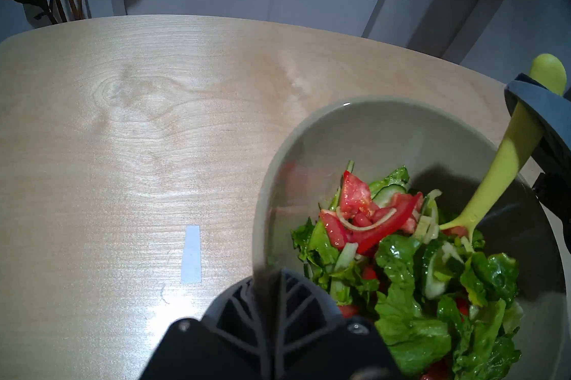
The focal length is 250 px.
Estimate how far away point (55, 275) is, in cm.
15.7
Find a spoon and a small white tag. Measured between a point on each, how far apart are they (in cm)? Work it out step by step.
Spoon: pixel (510, 165), depth ≈ 12.6 cm
Small white tag: pixel (191, 261), depth ≈ 18.4 cm
Difference across the image ≈ 21.5 cm
Depth difference = 18.4 - 12.6 = 5.8 cm
Distance = sqrt(difference across the image^2 + depth difference^2) = sqrt(21.5^2 + 5.8^2) = 22.3 cm
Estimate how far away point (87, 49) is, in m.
0.269
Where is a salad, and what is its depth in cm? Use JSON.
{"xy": [370, 246], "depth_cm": 14.8}
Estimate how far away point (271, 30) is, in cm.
35.6
